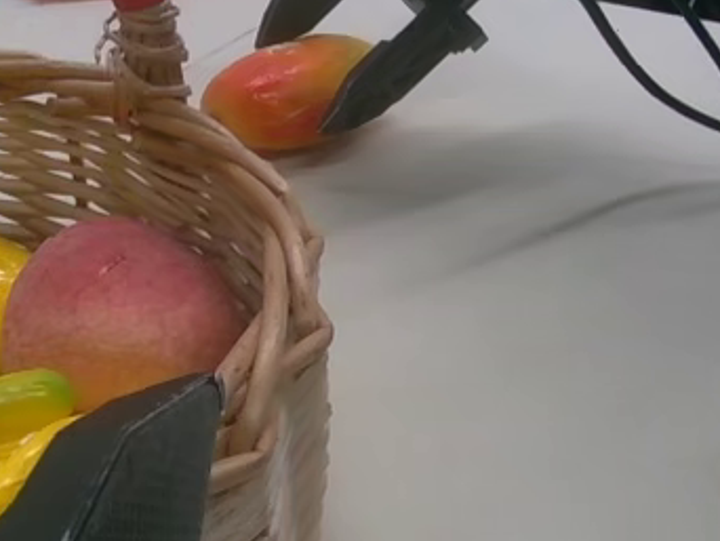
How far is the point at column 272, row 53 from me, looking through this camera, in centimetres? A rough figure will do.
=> Depth: 42 centimetres.
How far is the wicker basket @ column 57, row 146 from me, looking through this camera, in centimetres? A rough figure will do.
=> Depth: 25 centimetres.
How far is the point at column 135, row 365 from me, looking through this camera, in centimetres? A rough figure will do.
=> Depth: 21 centimetres.
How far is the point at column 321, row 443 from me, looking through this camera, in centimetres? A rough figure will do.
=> Depth: 19 centimetres.
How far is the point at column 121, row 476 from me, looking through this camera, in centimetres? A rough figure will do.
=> Depth: 7 centimetres.
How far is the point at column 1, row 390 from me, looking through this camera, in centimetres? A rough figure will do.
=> Depth: 18 centimetres.
